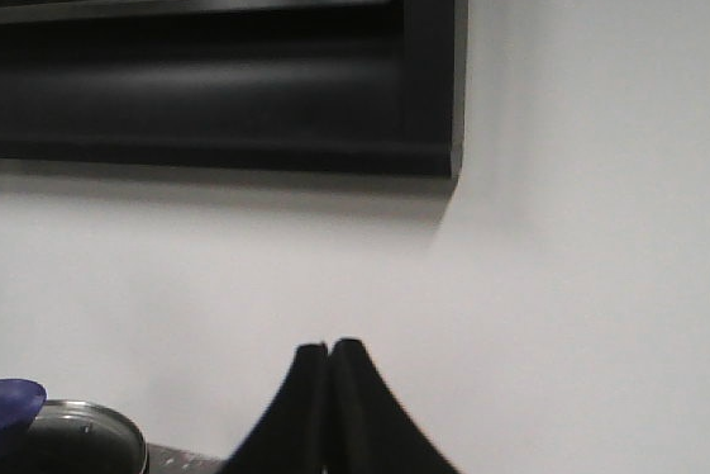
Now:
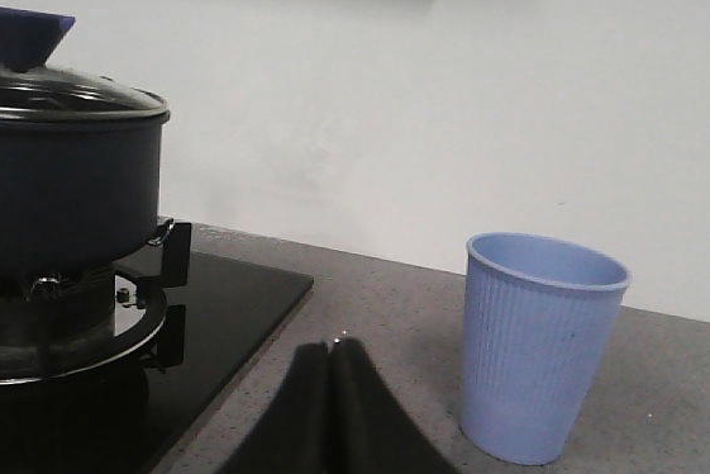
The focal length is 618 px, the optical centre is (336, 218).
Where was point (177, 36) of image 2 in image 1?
[190, 281]
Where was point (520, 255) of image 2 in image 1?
out of view
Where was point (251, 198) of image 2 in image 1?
hidden
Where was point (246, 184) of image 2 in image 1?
hidden
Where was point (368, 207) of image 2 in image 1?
hidden
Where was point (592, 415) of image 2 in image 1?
out of view
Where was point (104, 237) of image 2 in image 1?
out of view
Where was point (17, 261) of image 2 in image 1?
out of view
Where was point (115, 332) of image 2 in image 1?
out of view
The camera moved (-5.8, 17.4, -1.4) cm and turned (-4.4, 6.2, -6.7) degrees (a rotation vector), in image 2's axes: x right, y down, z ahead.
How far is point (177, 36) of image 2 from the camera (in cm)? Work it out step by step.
Same point in image 1: (190, 281)
Lens distortion: small
Corrected for the turn = (190, 281) rotated by (4.4, -6.2, 6.7) degrees = (114, 213)
Parallax in y = 213 - 36 = 177 px
Pixels from centre = 213 - 218 = -5 px
Depth = (focal length * move down - pixels from centre * move ahead) / parallax = (618 * 17.4 - (-5) * (-1.4)) / 177 = (10753.2 - 7) / 177 = 10746.2 / 177 = 60.7 cm
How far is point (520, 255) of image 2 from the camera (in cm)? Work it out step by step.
Same point in image 1: out of view, so can't triangulate
Estimated depth ~ 35.5 cm
